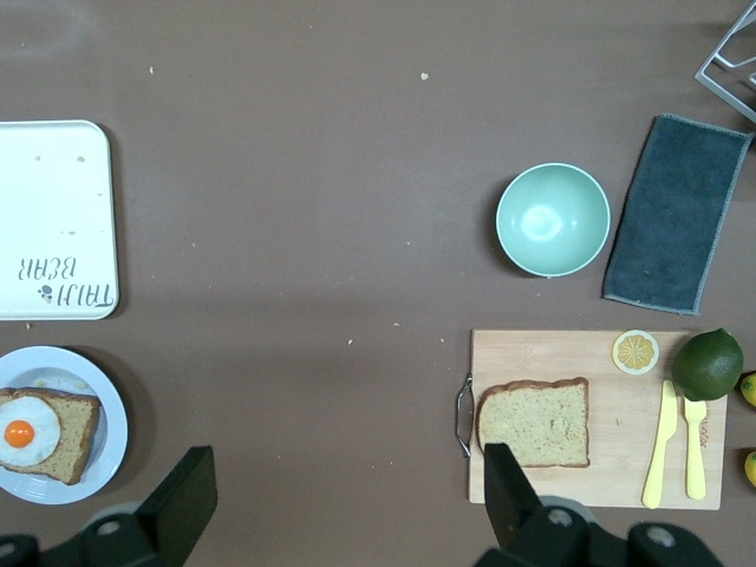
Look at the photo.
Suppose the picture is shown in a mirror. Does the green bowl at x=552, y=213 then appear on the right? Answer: no
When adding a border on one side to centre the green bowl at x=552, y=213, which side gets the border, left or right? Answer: right
